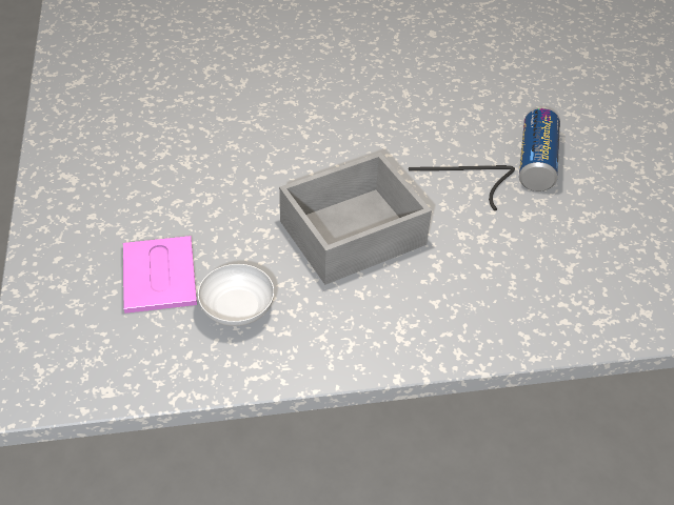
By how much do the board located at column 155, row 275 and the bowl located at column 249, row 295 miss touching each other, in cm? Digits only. 1.2
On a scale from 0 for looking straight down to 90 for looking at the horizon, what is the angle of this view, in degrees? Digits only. 43
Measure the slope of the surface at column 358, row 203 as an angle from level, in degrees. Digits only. 0
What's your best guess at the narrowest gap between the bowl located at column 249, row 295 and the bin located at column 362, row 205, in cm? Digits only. 6.8
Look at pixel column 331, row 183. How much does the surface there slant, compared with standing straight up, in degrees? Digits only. 0
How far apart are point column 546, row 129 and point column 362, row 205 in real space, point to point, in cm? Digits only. 29.2
